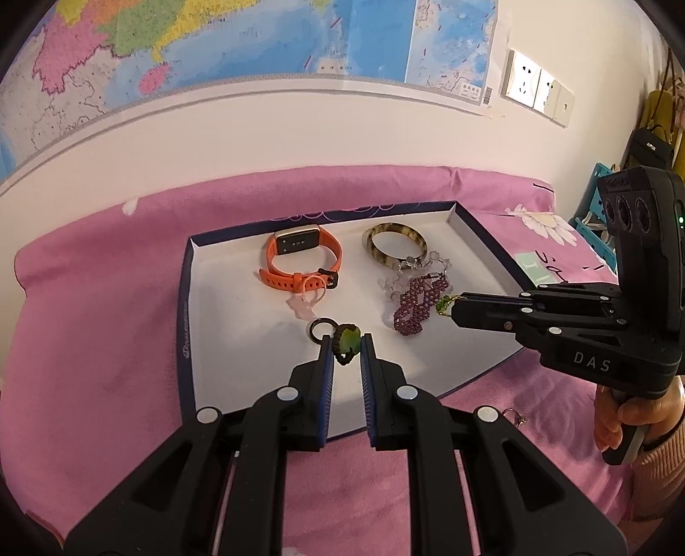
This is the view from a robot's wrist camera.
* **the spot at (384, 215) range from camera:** 10.6 inches
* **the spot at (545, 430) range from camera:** 5.5 inches
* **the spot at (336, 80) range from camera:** 8.9 inches
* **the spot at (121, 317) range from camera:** 6.8 inches
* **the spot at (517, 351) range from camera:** 7.4 inches
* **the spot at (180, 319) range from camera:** 6.0 inches
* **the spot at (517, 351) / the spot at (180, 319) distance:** 10.6 inches
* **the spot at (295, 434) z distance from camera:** 2.6 inches
